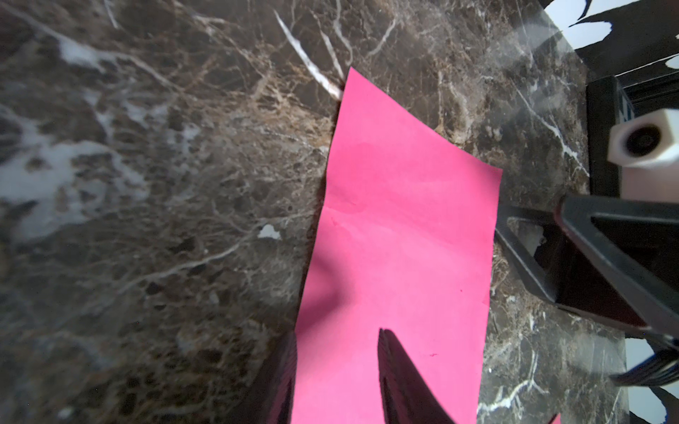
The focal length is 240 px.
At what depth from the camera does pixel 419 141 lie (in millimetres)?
144

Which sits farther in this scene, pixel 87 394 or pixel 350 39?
pixel 350 39

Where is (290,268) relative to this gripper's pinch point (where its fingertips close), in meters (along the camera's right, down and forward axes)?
(-0.018, -0.026, 0.004)

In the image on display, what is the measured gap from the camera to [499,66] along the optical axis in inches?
8.34

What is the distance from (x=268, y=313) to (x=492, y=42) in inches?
10.39

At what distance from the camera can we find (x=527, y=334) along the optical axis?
21.5 cm

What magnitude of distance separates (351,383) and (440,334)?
0.216 ft

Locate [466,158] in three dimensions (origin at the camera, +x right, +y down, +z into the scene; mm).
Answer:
(95, -32, 170)

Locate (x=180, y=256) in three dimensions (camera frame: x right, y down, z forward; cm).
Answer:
(-5.1, 1.6, 7.9)

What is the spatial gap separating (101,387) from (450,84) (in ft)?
0.729

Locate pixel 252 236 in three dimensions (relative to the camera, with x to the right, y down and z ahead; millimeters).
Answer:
(-31, 11, 92)

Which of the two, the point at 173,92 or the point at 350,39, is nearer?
the point at 173,92

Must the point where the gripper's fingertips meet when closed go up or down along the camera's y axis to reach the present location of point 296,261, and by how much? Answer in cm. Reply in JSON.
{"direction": "up", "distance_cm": 2.8}

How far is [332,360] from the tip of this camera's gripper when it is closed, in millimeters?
16

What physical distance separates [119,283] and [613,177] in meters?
0.525

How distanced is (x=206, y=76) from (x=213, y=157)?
28mm

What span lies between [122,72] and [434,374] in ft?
0.630

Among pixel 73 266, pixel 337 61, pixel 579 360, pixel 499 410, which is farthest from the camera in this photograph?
pixel 579 360

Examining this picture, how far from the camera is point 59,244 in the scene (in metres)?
0.065

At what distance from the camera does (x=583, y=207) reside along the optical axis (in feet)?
0.392

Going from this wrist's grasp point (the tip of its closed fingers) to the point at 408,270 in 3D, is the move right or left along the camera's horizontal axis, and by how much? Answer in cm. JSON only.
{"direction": "right", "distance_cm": 4.1}

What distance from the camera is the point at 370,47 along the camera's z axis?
13.0 cm

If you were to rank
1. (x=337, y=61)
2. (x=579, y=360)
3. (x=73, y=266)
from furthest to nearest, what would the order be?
(x=579, y=360) > (x=337, y=61) > (x=73, y=266)

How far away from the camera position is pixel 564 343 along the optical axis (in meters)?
0.262

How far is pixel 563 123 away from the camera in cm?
29.7

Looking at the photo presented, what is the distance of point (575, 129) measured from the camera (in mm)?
323
